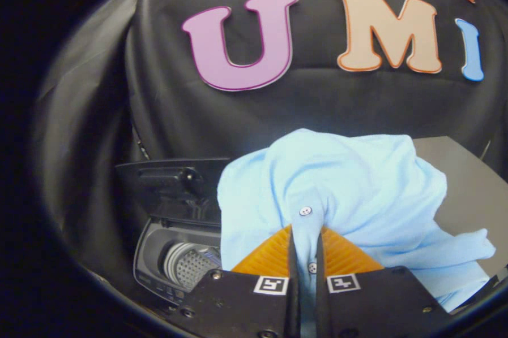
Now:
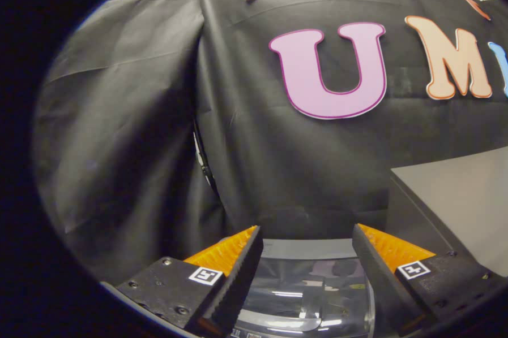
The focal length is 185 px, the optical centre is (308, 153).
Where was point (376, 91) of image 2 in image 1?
[281, 61]
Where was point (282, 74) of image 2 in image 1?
[192, 52]
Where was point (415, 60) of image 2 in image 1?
[333, 27]
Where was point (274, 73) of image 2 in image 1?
[187, 51]
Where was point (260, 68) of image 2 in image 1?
[178, 48]
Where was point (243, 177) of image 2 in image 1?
[171, 148]
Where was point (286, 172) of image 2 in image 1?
[204, 141]
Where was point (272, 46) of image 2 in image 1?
[184, 27]
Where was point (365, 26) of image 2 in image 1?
out of view
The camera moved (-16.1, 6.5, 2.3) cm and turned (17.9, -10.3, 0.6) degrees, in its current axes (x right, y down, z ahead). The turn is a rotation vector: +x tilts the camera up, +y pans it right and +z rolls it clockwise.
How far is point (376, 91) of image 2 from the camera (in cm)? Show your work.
Same point in image 1: (281, 61)
Lens distortion: too large to triangulate
Depth ≈ 41.4 cm
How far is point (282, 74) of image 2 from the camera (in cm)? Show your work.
Same point in image 1: (192, 52)
Lens distortion: too large to triangulate
Depth ≈ 44.4 cm
